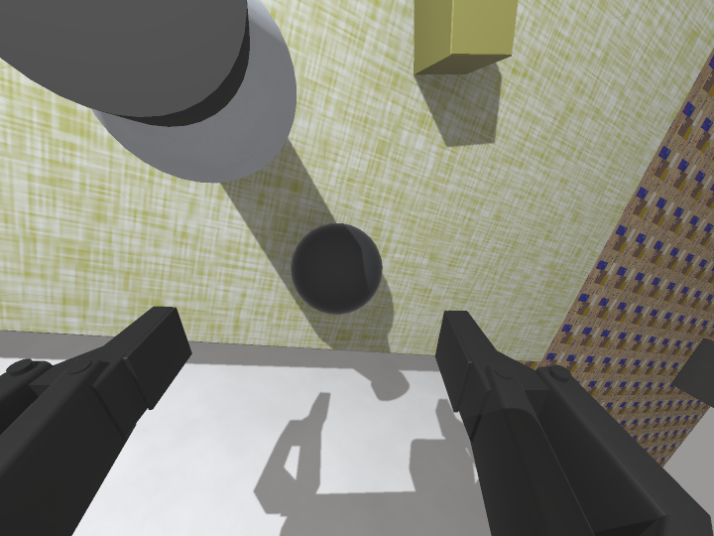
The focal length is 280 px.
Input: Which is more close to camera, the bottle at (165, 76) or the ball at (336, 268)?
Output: Going with the bottle.
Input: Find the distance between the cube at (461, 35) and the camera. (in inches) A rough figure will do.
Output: I'd say 6 in.
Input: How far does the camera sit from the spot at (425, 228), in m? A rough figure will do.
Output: It's 0.26 m away.
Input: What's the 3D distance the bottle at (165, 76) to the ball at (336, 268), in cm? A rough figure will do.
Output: I get 14 cm.
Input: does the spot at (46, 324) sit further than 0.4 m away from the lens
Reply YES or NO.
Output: NO.
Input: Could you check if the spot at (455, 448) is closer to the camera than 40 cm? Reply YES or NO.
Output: YES.
